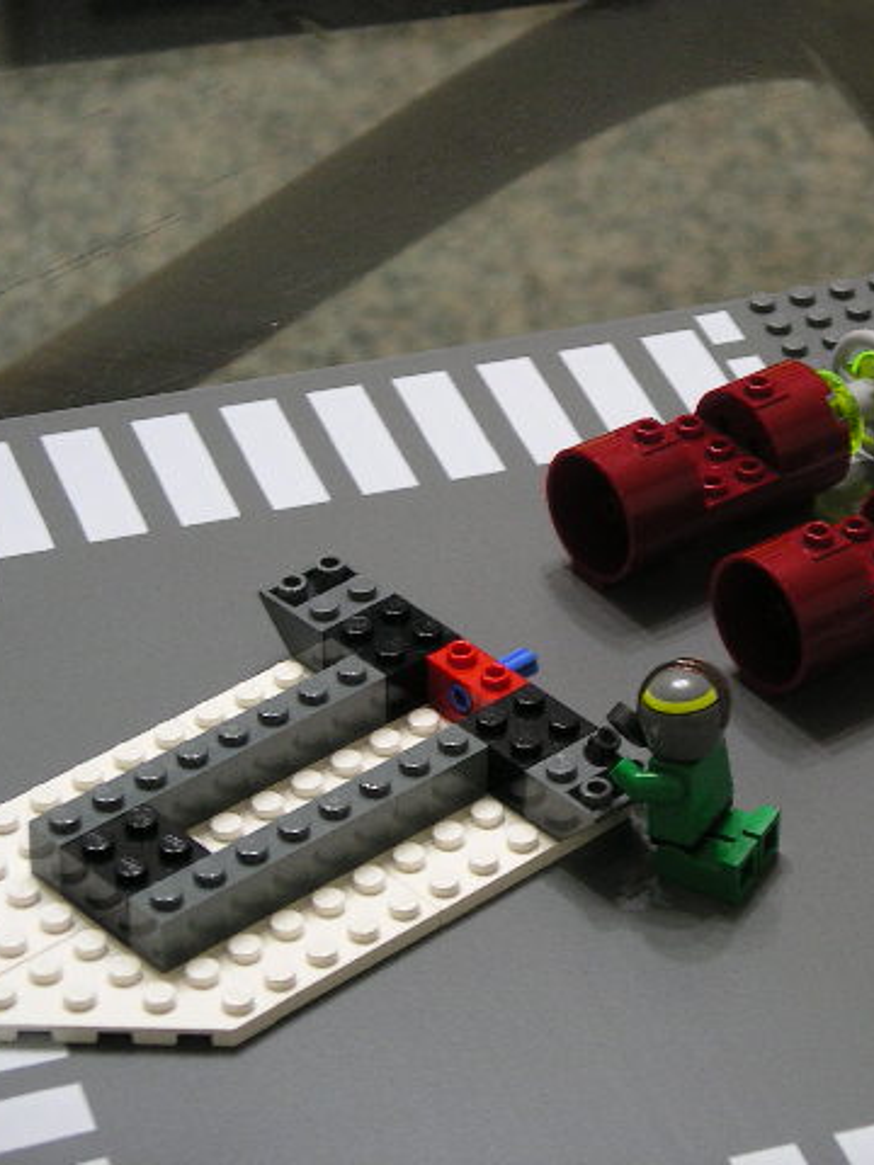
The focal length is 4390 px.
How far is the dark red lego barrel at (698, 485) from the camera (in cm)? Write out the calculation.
Endpoints: (554, 532), (838, 409)
Real size ≈ 5.2 cm
Size in pixels = √((838 - 554)² + (532 - 409)²) = 309 px
Distance from the camera = focal length × real size / size in pixels = 4390 × 5.2 / 309 = 73.9 cm
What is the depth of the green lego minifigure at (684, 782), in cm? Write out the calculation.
Endpoints: (649, 672), (742, 906)
Real size ≈ 3.8 cm
Size in pixels = √((742 - 649)² + (906 - 672)²) = 252 px
Distance from the camera = focal length × real size / size in pixels = 4390 × 3.8 / 252 = 66.2 cm
